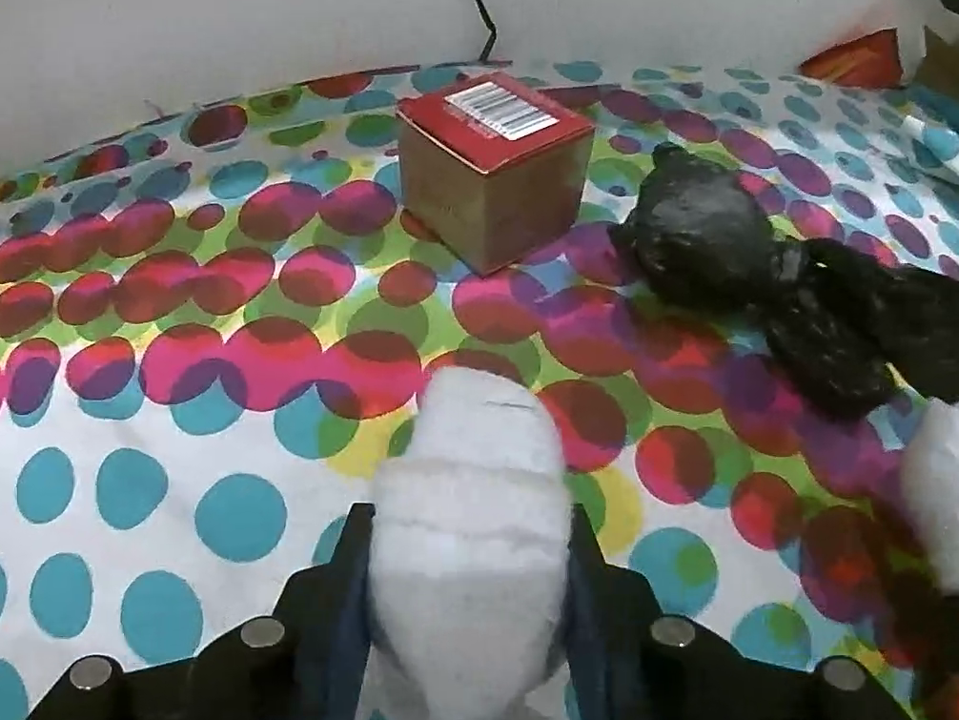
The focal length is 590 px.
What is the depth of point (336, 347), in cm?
17.0
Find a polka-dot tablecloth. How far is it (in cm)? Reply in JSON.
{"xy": [110, 517], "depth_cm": 13.8}
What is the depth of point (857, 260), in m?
0.135
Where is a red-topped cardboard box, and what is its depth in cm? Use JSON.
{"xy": [496, 169], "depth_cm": 15.2}
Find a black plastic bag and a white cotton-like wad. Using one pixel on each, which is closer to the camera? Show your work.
Black plastic bag: pixel (805, 288), depth ≈ 14.8 cm
White cotton-like wad: pixel (469, 545), depth ≈ 10.0 cm
Depths: 10.0 < 14.8
Answer: white cotton-like wad
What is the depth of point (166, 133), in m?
0.232
